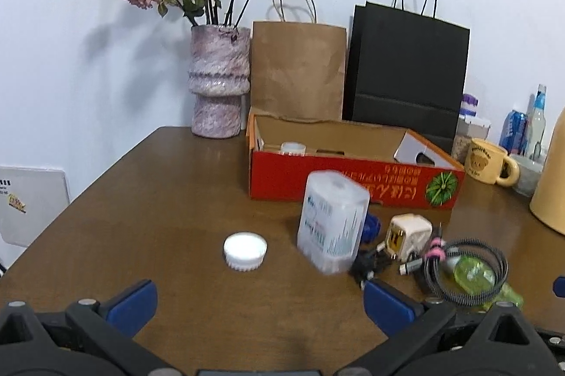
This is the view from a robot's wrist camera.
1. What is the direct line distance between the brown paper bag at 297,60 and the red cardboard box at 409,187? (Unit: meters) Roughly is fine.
Approx. 0.38 m.
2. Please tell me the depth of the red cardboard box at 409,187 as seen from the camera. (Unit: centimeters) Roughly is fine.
Approx. 43 cm.
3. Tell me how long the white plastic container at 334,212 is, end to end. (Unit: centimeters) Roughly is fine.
Approx. 10 cm.
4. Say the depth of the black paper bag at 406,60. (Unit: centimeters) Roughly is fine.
Approx. 58 cm.
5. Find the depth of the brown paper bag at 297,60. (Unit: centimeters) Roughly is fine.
Approx. 64 cm.
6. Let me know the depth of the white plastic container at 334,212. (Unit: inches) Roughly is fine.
Approx. 11 in.
